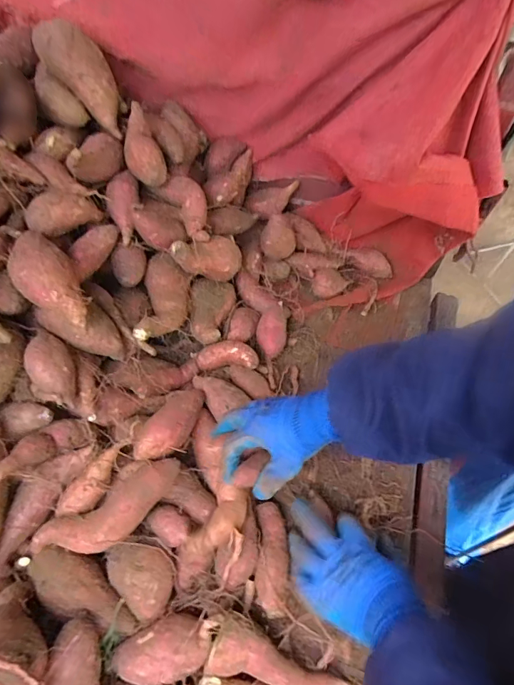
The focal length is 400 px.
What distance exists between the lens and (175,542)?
1.491 feet

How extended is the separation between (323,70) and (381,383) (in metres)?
0.469

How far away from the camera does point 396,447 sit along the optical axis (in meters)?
0.378

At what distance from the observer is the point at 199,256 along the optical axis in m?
0.607

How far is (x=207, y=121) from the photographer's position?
69.8 cm

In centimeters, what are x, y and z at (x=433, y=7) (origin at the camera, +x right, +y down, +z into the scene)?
(21.5, -40.9, 48.9)

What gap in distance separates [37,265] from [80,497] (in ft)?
0.884

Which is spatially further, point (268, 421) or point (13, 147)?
point (13, 147)

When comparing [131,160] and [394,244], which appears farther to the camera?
[394,244]

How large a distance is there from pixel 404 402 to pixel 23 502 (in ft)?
1.400

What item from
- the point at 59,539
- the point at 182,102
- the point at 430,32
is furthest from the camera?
the point at 182,102

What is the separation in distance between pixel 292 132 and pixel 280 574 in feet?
2.124

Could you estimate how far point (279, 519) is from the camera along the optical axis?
49.3cm

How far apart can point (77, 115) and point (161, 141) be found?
120 mm

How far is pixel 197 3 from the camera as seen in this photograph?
0.543 metres

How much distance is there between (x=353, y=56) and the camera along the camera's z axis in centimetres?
54.9

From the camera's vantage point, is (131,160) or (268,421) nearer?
(268,421)

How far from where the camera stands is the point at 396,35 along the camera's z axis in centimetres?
51.8

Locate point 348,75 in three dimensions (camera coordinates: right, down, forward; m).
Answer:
(0.130, -0.380, 0.569)

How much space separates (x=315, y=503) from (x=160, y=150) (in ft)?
1.763

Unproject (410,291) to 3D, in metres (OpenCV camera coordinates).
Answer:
(0.300, -0.100, 0.781)

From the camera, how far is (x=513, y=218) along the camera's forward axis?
7.530 feet

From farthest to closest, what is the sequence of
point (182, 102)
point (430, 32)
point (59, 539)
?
point (182, 102) > point (430, 32) > point (59, 539)
